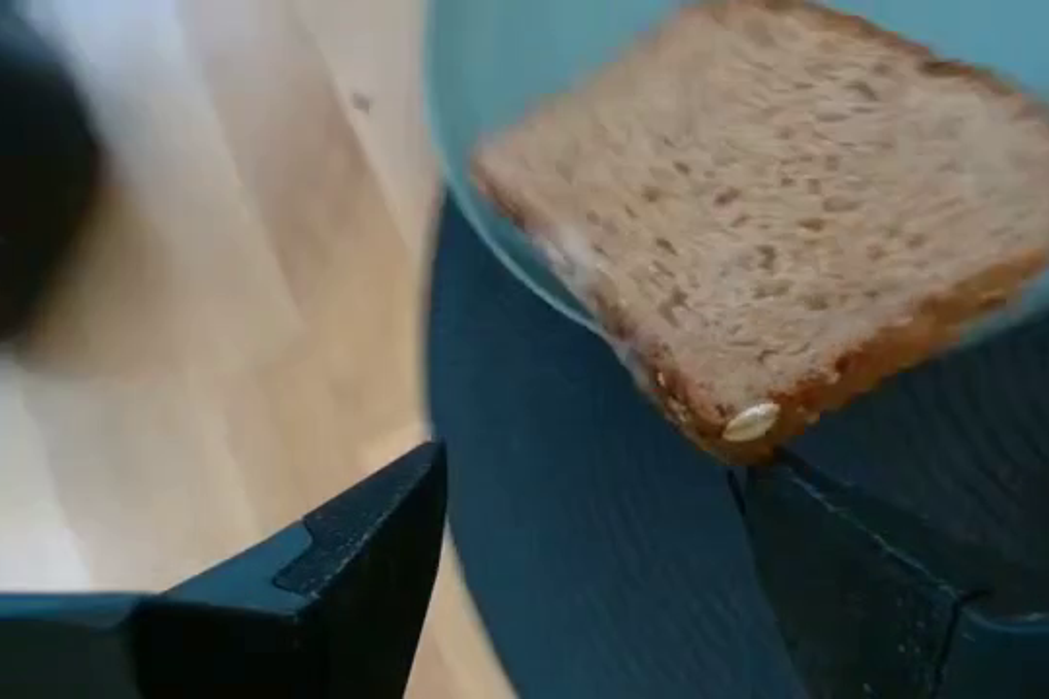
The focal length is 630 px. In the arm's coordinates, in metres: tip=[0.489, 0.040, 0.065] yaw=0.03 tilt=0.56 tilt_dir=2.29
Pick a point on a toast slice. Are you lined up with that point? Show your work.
Toast slice: pixel (797, 195)
Where the gripper would land: (658, 443)
Offset right in the picture ≈ 0.035 m
Offset up in the picture ≈ 0.047 m
Picture right, in the arm's axes = (cos(yaw), sin(yaw)) = (cos(0.03), sin(0.03)) = (1.000, 0.030)
Picture up, in the arm's axes = (-sin(yaw), cos(yaw)) = (-0.030, 1.000)
Move = offset right × picture right + offset up × picture up = 0.035 × (1.000, 0.030) + 0.047 × (-0.030, 1.000) = (0.034, 0.048) m
Target = tip + move = (0.489, 0.040) + (0.034, 0.048) = (0.523, 0.088) m
Distance to move = √(0.034² + 0.048²) = 0.059 m
Lined up (within 0.02 m)? 0.059 ≥ 0.02, so no
